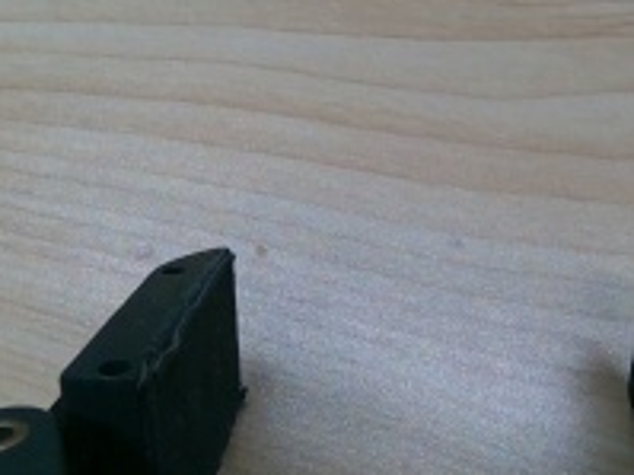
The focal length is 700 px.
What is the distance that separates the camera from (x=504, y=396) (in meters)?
0.10

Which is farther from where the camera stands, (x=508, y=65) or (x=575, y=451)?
(x=508, y=65)

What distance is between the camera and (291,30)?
5.88 inches

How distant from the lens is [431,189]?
125 mm

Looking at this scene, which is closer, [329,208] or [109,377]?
[109,377]

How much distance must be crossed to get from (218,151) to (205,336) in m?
0.06

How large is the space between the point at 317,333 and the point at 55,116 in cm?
6.9

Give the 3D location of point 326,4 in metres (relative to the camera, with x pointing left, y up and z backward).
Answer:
(-0.003, 0.050, -0.153)

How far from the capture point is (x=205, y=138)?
13.5 cm

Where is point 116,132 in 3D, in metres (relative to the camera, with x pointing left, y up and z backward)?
(0.038, 0.020, -0.137)

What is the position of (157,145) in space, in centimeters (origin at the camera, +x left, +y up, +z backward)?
(2.9, 1.7, -13.5)

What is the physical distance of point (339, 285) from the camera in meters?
0.12

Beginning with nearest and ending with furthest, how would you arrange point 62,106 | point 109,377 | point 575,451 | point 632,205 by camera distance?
point 109,377 < point 575,451 < point 632,205 < point 62,106

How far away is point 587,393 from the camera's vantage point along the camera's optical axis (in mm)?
103

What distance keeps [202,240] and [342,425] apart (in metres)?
0.04

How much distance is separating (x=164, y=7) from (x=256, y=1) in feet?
0.07

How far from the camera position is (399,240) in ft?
0.40

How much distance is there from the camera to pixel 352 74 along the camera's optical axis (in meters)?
0.14

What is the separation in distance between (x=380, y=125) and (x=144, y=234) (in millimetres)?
48

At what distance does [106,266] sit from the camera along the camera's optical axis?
0.399ft

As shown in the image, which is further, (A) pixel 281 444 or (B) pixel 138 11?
(B) pixel 138 11

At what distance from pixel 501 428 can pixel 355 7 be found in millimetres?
95

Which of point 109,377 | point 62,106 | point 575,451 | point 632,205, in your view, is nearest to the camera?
point 109,377
